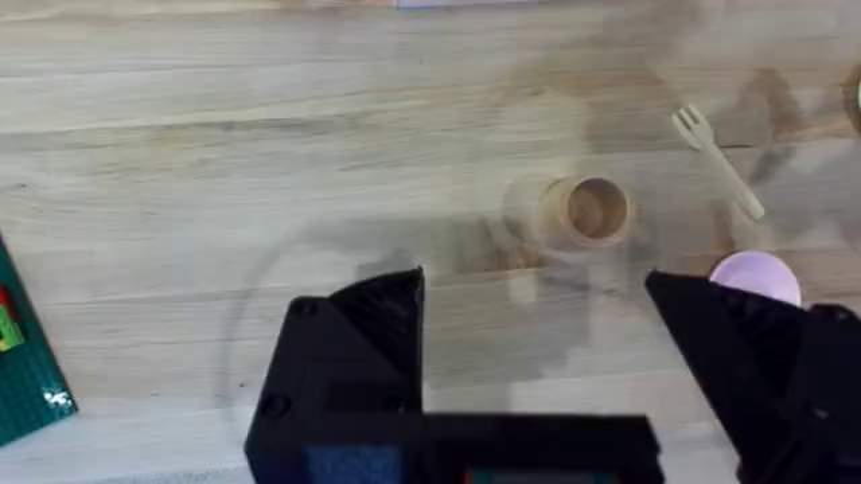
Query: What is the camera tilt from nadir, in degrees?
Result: 5°
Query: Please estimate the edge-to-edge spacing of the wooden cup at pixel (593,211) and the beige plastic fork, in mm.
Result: 98 mm
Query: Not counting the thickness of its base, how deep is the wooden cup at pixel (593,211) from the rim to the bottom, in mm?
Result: 49 mm
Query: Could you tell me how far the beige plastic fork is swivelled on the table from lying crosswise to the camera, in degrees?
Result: 50°
